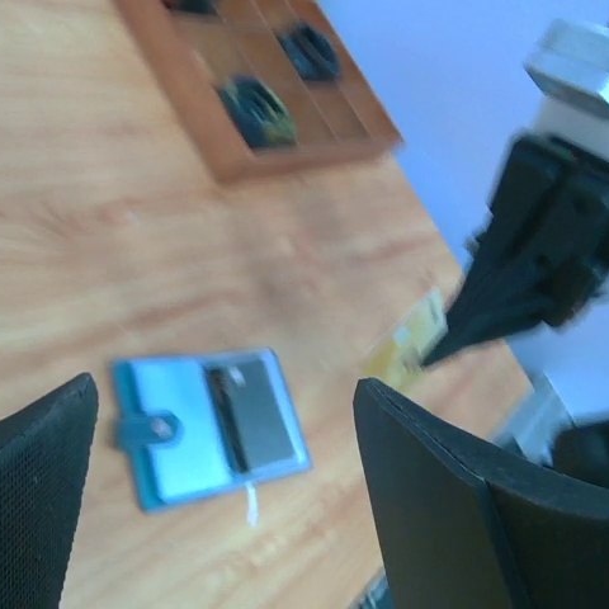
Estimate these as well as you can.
(1) How big is the sideways gap from the hand to the gold card at 399,352, and which way? [mm] Answer in a sentence.
Solution: I'd say 89 mm to the right.
(2) What advance is still needed to bring the fingertips level with the gold card at 399,352? [mm] Tell me briefly.
Solution: 89 mm forward.
